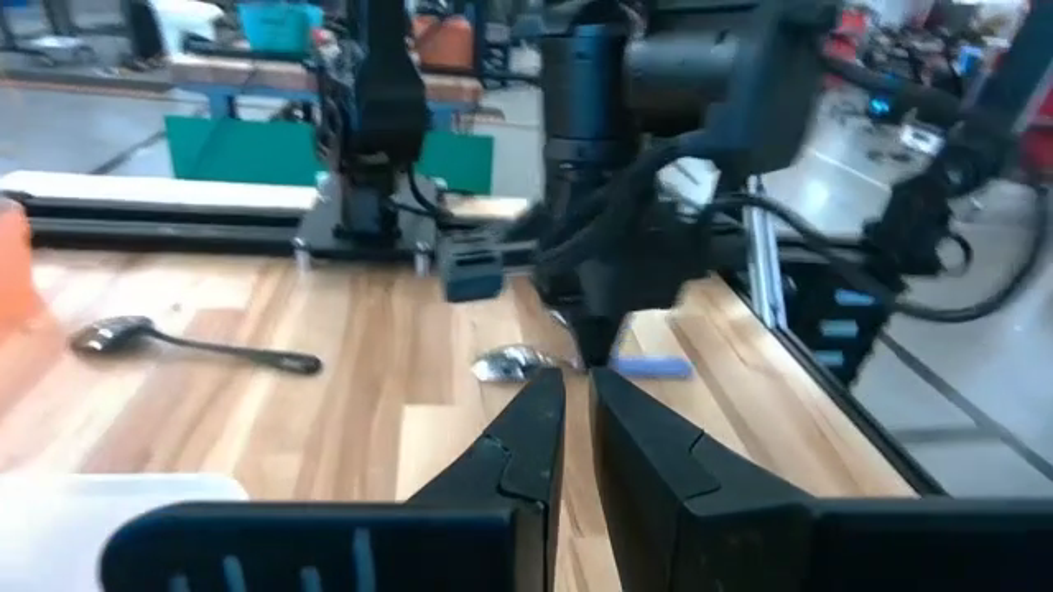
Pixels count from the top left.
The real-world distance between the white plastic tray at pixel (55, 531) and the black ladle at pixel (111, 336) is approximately 0.209 m.
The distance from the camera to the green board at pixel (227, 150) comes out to 1.371 m.
